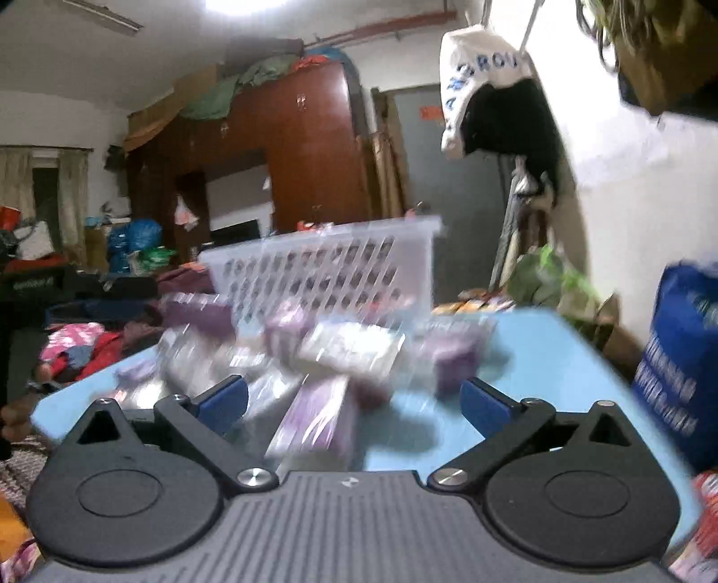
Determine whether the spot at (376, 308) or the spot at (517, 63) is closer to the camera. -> spot at (376, 308)
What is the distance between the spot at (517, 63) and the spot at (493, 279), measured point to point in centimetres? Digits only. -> 120.5
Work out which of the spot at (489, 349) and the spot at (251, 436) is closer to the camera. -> spot at (251, 436)
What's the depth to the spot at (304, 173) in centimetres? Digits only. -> 250.5
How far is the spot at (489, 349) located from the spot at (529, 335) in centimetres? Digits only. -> 5.7
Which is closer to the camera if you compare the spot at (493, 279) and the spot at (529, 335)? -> spot at (529, 335)
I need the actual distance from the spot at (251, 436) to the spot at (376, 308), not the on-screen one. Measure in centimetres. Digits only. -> 19.6
